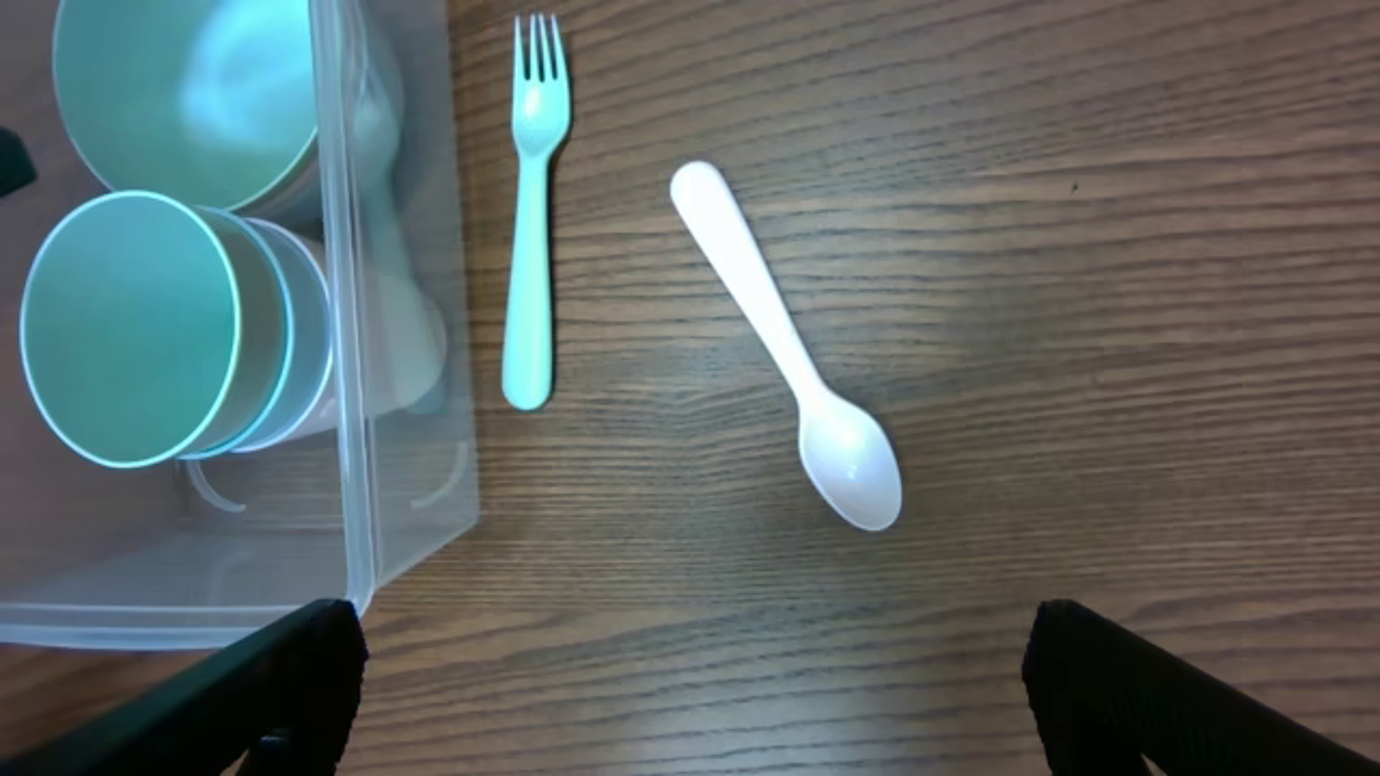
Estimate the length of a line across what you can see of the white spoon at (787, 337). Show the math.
True size ~ 15.9 cm
Edge pixels: (700, 162), (883, 529)
Size in the image = sqrt((883 - 700)**2 + (529 - 162)**2) = 410 px
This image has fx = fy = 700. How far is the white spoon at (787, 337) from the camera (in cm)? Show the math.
Distance = focal length * true size / size in the image = 700 * 15.9 / 410 = 27.1 cm
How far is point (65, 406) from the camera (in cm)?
20.3
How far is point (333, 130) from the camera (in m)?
0.209
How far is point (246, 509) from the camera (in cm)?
33.3
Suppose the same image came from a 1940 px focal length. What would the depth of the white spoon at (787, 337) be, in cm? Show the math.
Distance = focal length * true size / size in the image = 1940 * 15.9 / 410 = 75.2 cm
